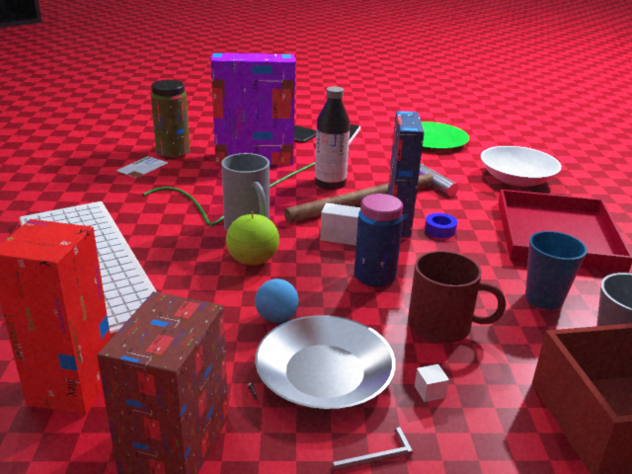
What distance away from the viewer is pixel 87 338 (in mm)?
675

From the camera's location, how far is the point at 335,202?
110.5 centimetres

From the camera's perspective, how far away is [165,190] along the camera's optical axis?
117.0 centimetres

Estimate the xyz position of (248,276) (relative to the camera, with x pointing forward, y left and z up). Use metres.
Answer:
(0.935, 0.098, -0.058)

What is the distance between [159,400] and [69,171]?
787 millimetres

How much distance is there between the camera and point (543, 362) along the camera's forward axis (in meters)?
0.73

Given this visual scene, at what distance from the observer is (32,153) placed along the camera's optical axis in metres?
1.29

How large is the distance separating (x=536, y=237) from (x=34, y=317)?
64.3cm

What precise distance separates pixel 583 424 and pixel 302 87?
4.181 feet

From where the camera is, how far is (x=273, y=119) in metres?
1.24

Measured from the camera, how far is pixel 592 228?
43.11 inches

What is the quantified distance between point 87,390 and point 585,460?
524 millimetres

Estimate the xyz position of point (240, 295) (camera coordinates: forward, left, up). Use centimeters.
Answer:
(89.4, 10.5, -8.1)

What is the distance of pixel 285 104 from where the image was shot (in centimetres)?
122.3

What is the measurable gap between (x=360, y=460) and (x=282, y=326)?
0.21 metres

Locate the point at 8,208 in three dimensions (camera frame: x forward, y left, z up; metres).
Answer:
(1.088, 0.515, 0.047)

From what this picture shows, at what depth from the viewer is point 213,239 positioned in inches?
40.33

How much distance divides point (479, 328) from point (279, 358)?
27.2 cm

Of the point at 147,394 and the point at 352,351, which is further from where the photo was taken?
the point at 352,351
